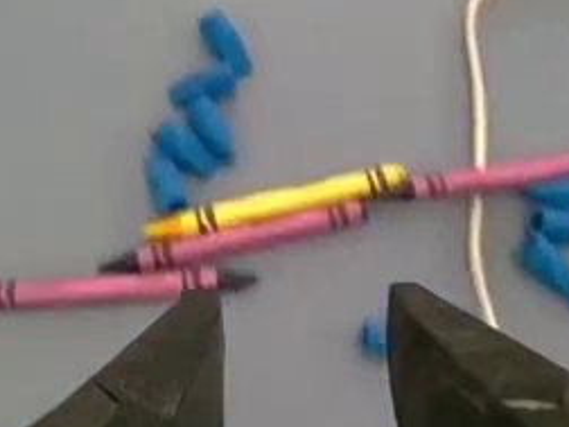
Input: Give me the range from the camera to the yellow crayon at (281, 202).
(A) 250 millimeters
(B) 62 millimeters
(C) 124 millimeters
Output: (A)
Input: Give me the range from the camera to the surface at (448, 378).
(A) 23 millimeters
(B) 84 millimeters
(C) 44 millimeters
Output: (B)
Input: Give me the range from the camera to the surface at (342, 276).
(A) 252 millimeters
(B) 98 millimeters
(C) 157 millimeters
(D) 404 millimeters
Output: (A)
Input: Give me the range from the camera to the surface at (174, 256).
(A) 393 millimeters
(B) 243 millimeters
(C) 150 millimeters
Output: (B)
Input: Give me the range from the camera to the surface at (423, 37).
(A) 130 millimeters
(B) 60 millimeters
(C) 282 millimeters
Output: (C)
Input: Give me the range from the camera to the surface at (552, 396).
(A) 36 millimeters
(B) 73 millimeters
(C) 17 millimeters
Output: (B)
